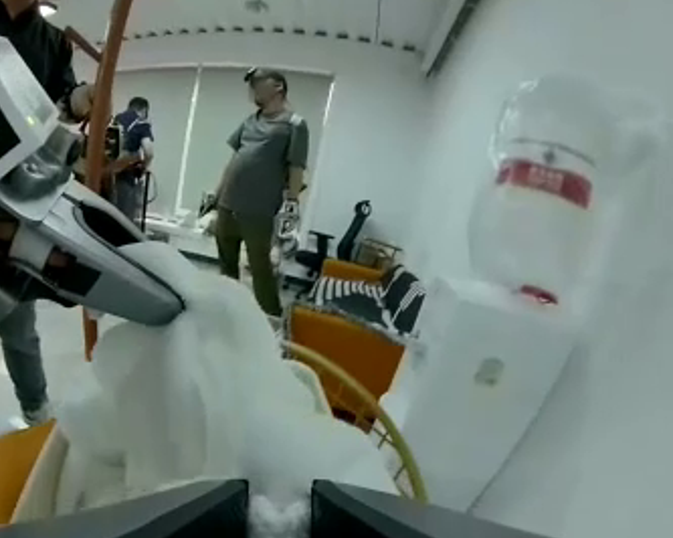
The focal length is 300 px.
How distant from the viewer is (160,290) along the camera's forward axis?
0.477 feet

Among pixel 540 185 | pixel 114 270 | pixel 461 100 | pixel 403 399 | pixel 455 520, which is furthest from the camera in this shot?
pixel 461 100

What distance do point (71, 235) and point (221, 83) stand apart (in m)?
4.390

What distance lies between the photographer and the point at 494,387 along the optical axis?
0.584 meters

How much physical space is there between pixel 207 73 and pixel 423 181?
10.090ft

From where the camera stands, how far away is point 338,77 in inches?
133.11

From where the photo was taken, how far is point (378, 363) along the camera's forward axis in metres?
1.131

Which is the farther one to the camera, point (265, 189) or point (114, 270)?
point (265, 189)

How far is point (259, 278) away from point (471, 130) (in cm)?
154.0

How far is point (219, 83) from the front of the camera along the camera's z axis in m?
3.566

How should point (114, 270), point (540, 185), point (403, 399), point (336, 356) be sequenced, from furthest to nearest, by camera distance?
point (336, 356), point (403, 399), point (540, 185), point (114, 270)

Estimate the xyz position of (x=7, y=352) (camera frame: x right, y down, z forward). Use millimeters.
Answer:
(-1029, 214, 592)

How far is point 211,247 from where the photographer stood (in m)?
3.641

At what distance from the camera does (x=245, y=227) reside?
1857mm

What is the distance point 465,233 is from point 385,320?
745mm

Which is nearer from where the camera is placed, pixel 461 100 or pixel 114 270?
pixel 114 270

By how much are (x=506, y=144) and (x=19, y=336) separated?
140.4 cm

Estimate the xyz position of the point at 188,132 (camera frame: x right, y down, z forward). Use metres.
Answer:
(-1.861, -1.884, 3.676)

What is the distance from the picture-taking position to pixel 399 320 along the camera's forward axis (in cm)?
173.6

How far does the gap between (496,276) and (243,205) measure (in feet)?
5.038

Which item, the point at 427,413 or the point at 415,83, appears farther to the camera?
the point at 415,83

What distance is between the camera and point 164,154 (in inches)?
146.61

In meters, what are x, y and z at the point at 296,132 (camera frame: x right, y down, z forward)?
(-0.216, -0.805, 1.759)
